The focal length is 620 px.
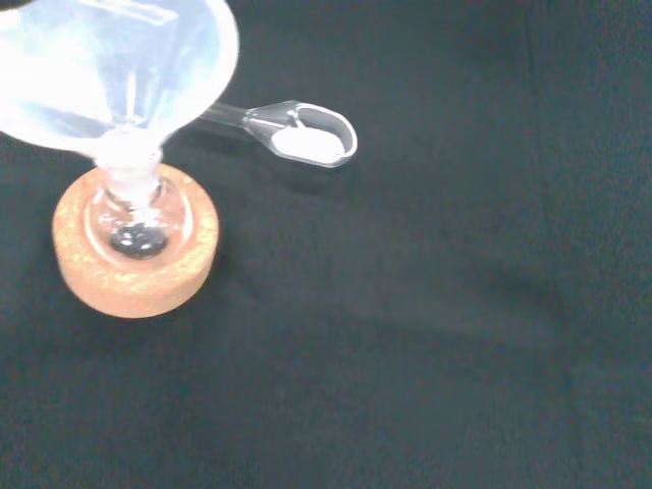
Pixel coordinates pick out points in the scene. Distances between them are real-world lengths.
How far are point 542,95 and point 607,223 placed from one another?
0.12m

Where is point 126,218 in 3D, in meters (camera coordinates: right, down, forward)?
(-0.094, -0.013, 0.292)

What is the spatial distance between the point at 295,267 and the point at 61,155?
0.15m

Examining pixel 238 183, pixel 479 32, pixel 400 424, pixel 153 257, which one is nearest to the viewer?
pixel 153 257

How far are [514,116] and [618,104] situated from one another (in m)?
0.11

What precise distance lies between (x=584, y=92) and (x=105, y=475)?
443mm

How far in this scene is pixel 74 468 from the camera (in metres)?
0.28

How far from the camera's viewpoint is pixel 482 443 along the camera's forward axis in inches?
13.59

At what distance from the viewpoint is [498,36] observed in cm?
51.0

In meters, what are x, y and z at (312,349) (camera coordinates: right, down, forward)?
(-0.009, 0.058, 0.342)

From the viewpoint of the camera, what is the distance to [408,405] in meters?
0.34

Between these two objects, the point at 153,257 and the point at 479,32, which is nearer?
the point at 153,257

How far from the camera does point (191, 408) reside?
12.22 inches

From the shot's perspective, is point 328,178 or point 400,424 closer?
point 400,424

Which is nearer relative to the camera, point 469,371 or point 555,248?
point 469,371

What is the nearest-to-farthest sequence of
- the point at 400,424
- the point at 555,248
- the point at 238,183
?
the point at 400,424, the point at 238,183, the point at 555,248

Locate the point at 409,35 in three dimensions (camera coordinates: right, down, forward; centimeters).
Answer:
(6.1, -16.2, 48.0)

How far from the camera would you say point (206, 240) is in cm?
31.9

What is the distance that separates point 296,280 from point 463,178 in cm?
14.7

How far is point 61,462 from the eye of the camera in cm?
28.4

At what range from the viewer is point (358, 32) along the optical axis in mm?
466

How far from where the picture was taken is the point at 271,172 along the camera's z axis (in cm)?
38.7

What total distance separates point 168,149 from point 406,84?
18.4 cm
